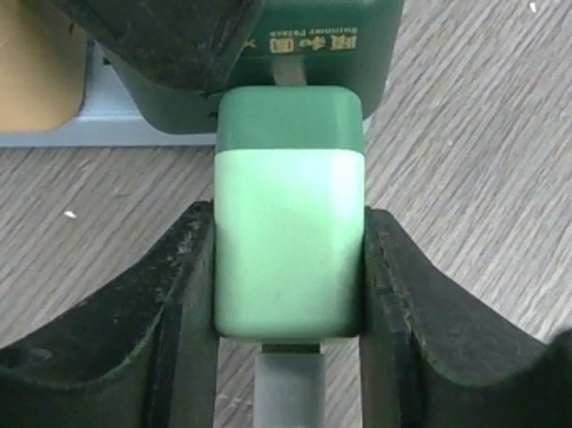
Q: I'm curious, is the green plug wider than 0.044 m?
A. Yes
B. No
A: B.
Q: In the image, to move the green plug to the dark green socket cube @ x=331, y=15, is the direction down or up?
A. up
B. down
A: A.
